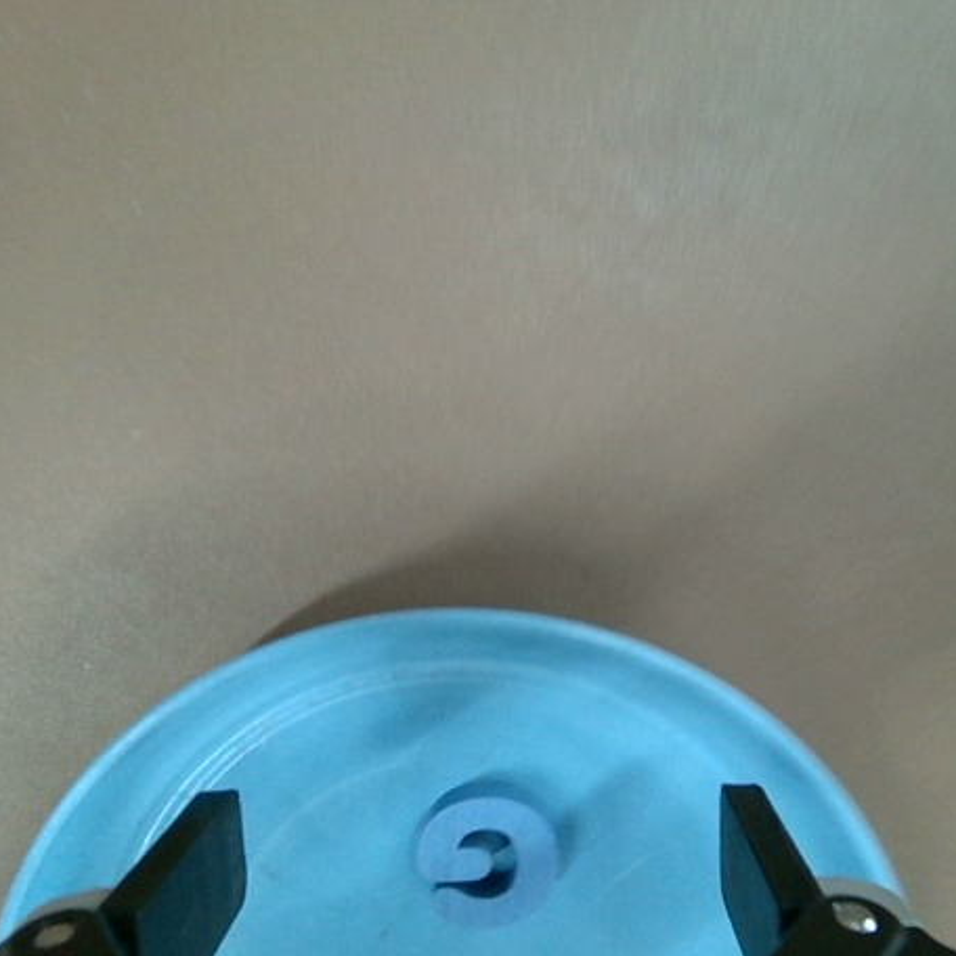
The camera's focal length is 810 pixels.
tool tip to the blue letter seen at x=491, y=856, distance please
0.024 meters.
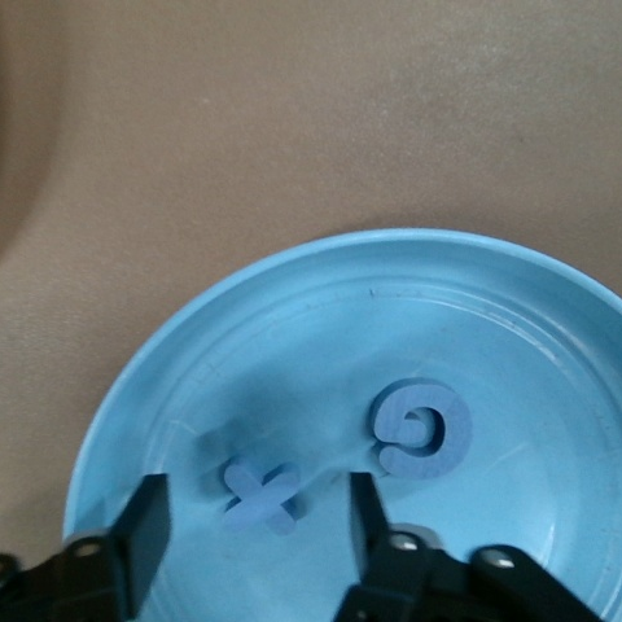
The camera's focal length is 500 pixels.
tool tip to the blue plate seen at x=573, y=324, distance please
0.112 meters.
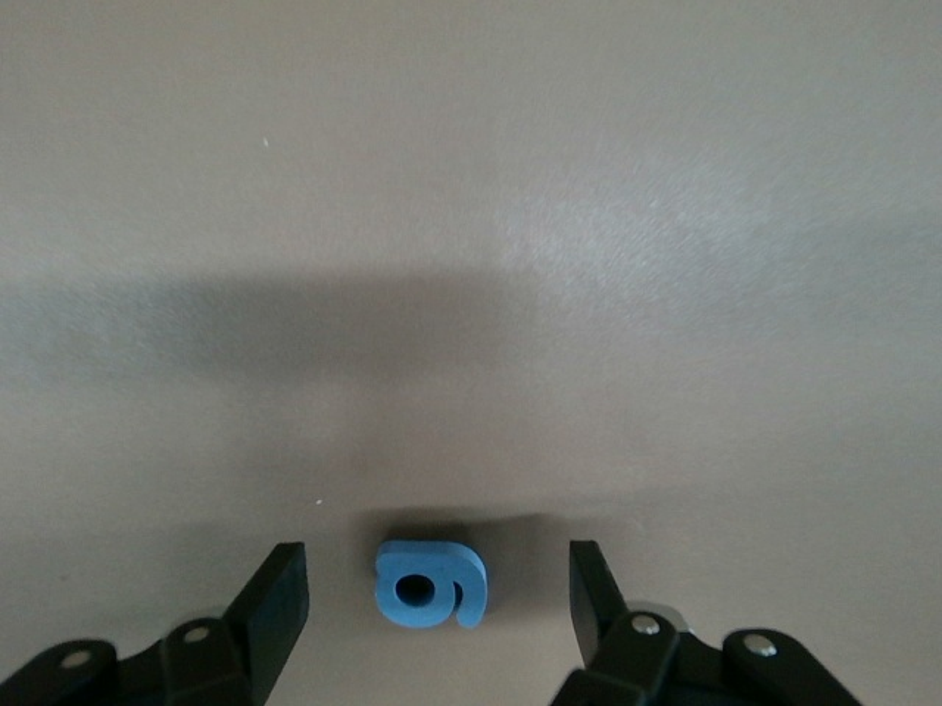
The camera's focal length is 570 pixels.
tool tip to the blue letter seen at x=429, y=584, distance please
0.008 meters.
